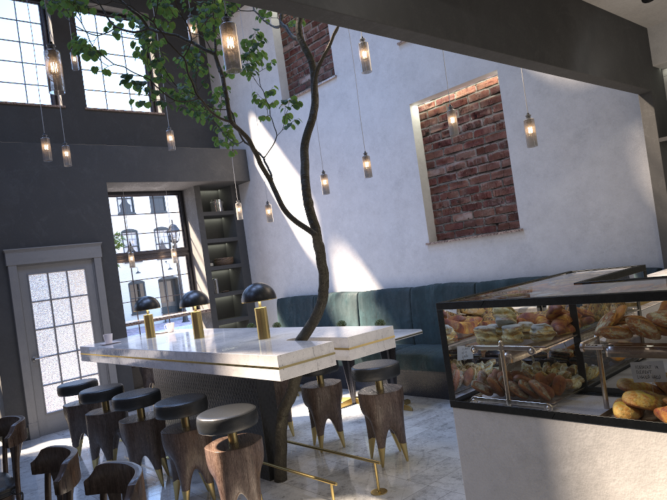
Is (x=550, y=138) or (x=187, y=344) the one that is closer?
(x=187, y=344)

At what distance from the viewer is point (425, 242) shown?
658 cm

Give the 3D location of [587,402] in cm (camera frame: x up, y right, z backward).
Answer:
(-51, 89, -202)

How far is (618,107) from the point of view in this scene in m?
4.89

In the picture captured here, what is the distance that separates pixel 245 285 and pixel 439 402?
14.2ft

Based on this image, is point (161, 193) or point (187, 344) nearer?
point (187, 344)

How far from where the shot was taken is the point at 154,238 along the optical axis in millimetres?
8743

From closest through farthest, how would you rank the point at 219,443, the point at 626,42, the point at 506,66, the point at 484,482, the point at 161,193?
the point at 484,482, the point at 219,443, the point at 626,42, the point at 506,66, the point at 161,193

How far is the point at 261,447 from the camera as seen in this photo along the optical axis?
3502 mm

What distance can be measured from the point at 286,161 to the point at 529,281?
5.86 metres

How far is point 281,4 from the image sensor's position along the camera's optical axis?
6.98 feet

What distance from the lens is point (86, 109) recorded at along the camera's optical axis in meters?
8.26

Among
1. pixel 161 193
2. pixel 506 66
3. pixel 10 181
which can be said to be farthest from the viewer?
pixel 161 193

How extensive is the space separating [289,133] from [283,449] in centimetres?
513

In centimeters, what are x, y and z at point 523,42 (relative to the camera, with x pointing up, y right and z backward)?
(118, 105, -320)

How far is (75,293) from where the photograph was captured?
283 inches

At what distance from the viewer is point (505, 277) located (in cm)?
585

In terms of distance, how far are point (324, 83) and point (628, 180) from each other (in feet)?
13.4

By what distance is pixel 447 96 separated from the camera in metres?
6.34

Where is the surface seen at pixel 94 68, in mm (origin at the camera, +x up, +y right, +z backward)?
(1050, -1341, -3235)

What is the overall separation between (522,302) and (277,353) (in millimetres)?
1657

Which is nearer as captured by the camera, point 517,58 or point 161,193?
point 517,58

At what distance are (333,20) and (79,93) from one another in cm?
704
